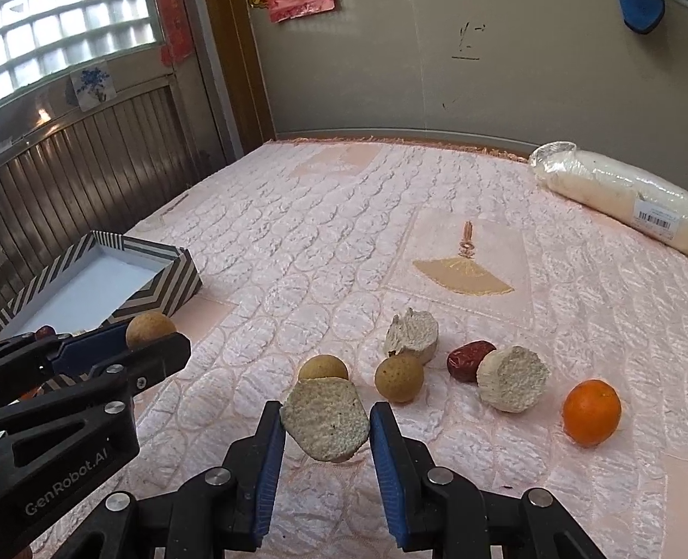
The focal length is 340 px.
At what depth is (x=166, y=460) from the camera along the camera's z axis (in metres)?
0.136

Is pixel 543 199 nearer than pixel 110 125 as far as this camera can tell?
Yes

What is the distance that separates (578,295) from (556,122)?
484mm

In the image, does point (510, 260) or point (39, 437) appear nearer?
point (39, 437)

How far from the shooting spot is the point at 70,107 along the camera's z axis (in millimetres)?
354

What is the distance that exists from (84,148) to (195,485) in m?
0.594

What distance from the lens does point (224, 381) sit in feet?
0.580

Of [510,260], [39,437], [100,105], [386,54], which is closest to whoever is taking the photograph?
[39,437]

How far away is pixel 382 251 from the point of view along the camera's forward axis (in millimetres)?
266

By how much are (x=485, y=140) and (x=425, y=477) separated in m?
0.659

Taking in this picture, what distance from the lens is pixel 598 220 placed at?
285mm

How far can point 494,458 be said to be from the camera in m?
0.125

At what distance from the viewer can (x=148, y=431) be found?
0.495 ft

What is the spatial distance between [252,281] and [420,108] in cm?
55.0

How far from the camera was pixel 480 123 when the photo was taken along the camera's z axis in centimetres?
57.2

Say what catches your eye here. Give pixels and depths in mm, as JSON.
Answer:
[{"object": "orange", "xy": [591, 412], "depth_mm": 114}, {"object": "pale rough chunk", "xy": [325, 419], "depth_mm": 104}, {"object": "red date", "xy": [469, 360], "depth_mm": 156}]

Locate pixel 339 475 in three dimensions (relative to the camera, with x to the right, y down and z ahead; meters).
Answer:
(-0.001, 0.085, 0.129)

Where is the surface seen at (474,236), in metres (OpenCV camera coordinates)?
(0.112, -0.039, 0.274)
